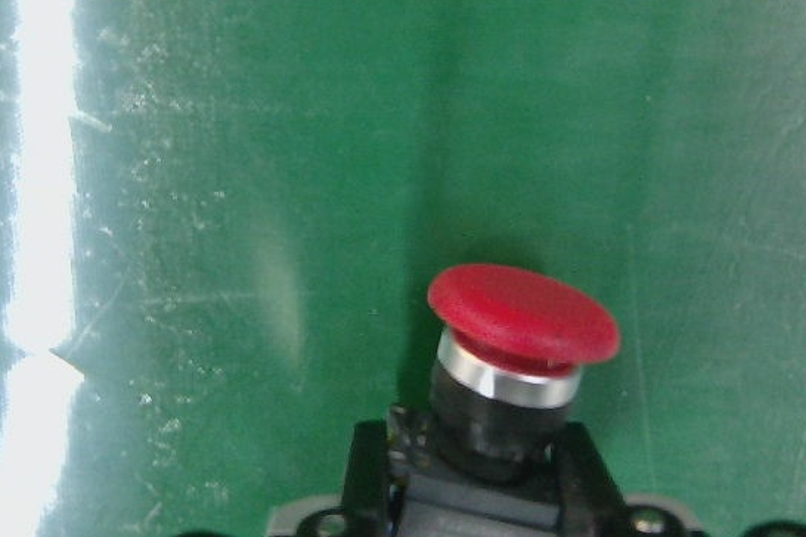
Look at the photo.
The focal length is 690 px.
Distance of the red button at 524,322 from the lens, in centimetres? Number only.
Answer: 13.2
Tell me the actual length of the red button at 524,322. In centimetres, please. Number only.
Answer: 3.9
